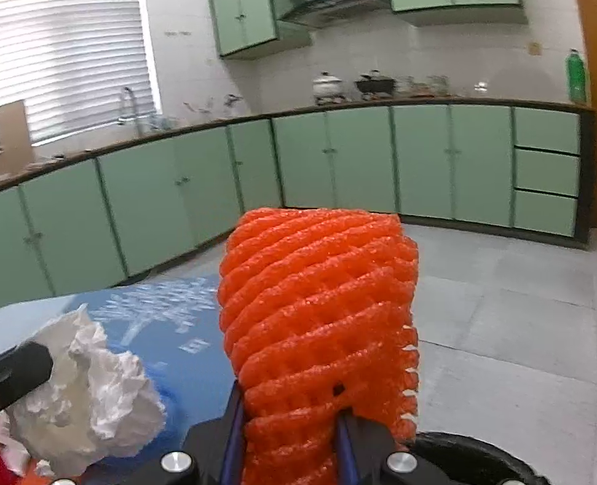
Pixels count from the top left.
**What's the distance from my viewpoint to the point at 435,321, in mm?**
about 1230 mm

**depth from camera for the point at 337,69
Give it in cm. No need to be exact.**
about 272 cm

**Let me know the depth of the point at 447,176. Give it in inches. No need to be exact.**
about 79 in

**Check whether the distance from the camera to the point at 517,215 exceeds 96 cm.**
yep

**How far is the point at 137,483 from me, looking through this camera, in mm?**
about 61 mm

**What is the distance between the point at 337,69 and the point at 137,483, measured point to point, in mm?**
about 3029 mm

